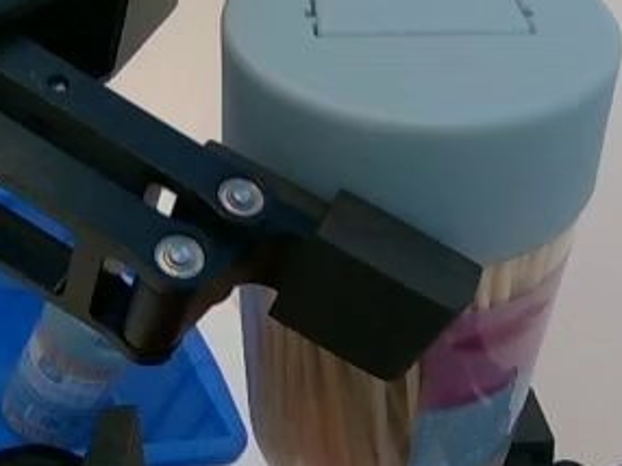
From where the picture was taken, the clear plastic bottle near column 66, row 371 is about 39.5cm away.
